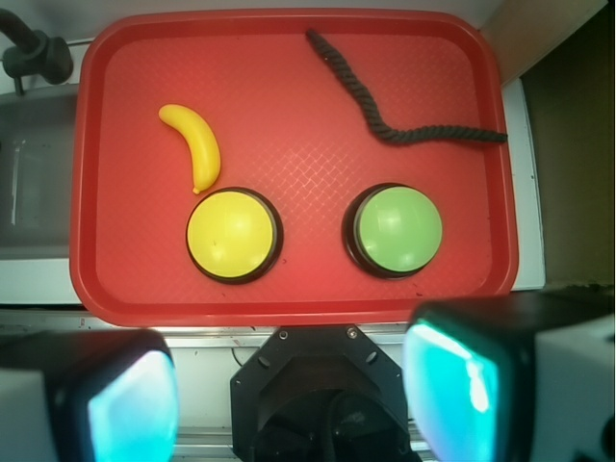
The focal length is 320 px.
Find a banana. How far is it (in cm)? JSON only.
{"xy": [196, 144], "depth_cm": 29.7}
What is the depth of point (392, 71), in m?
0.32
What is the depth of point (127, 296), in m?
0.31
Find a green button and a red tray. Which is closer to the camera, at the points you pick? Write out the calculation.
Green button: at (396, 229), depth ≈ 27.1 cm
Red tray: at (105, 278), depth ≈ 30.7 cm
Comparison: 27.1 < 30.7
Closer to the camera: green button
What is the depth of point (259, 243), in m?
0.27
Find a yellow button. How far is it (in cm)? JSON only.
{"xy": [233, 234], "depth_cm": 27.0}
